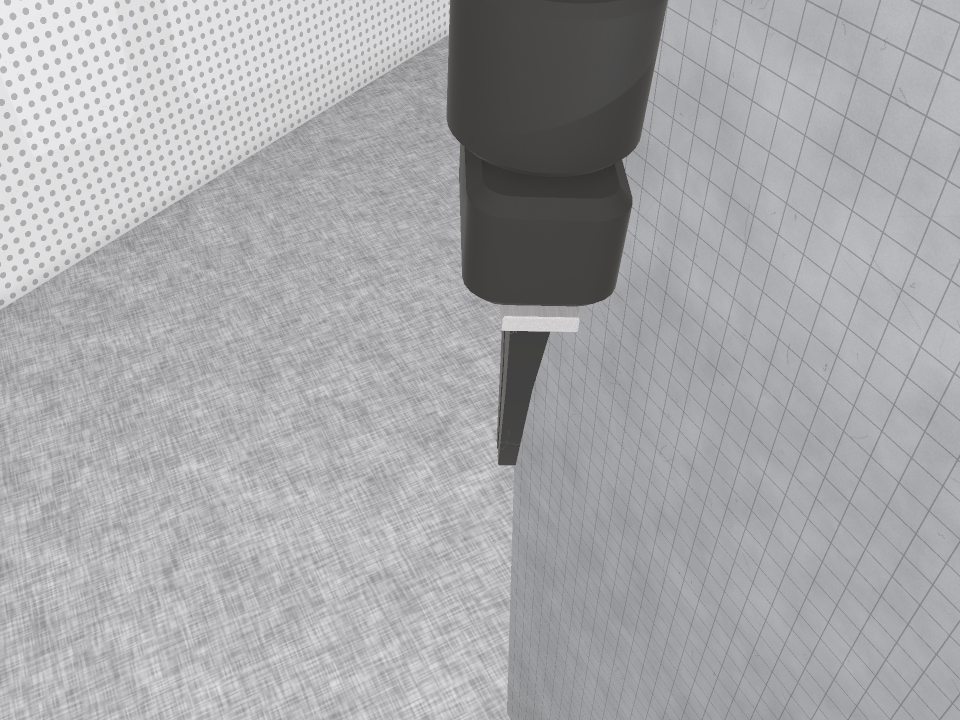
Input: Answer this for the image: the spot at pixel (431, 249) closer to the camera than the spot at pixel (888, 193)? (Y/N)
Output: N
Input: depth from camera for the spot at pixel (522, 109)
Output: ~242 millimetres
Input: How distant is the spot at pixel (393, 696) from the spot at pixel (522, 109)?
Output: ~1322 millimetres
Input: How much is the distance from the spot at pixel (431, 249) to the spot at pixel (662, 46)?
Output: ~1748 millimetres
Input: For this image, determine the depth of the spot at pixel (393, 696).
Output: ~1414 millimetres
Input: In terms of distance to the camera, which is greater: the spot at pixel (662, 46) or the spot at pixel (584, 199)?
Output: The spot at pixel (662, 46)
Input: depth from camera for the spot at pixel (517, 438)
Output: ~362 millimetres
